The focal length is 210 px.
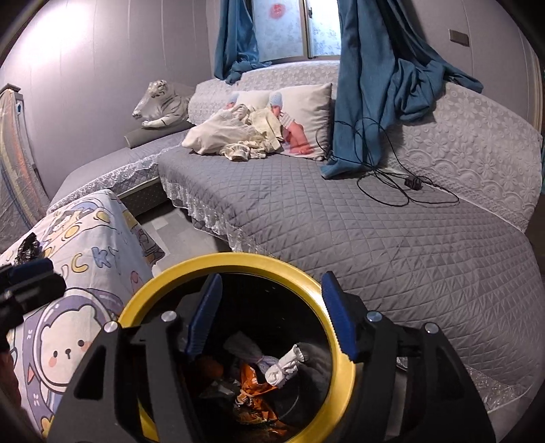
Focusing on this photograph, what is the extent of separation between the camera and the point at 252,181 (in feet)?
2.299

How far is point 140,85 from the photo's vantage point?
4.932ft

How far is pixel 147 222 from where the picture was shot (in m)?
1.297

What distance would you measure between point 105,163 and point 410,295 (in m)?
1.975

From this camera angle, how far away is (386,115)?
2.182ft

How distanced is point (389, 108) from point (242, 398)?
3.252 feet

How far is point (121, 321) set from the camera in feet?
0.609

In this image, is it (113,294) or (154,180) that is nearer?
(113,294)

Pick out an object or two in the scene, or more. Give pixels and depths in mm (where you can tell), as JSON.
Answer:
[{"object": "black cable", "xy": [392, 191]}, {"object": "white tissue wad", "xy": [284, 368], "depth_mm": 279}, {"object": "grey quilted sofa", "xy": [375, 232], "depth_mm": 445}, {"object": "cartoon-print table", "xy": [85, 239]}, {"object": "toy tiger", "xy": [160, 106], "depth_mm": 1624}, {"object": "orange wrapper", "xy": [254, 382], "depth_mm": 274}]

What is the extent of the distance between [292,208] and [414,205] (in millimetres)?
390

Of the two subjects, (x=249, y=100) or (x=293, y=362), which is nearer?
(x=293, y=362)

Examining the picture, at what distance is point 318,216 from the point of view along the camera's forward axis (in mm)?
507

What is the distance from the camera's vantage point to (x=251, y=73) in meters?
1.246

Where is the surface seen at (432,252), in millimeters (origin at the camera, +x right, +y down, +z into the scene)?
(364, 69, 370)

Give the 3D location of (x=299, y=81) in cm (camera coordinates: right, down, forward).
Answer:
(15.1, -79.5, 98.9)

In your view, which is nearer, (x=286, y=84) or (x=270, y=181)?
(x=270, y=181)

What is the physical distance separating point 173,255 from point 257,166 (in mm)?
657

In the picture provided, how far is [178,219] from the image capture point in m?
1.291
